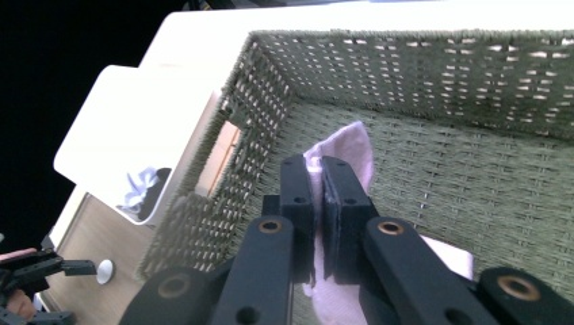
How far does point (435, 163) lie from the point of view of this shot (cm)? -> 28.0 centimeters.
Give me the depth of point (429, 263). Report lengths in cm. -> Its depth is about 6.0 centimeters.
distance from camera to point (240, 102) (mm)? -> Approximately 304 millimeters.
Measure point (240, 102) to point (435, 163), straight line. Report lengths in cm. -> Roughly 20.2 centimeters in a straight line.
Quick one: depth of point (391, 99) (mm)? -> Roughly 303 millimeters.
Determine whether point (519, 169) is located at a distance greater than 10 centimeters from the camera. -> Yes.
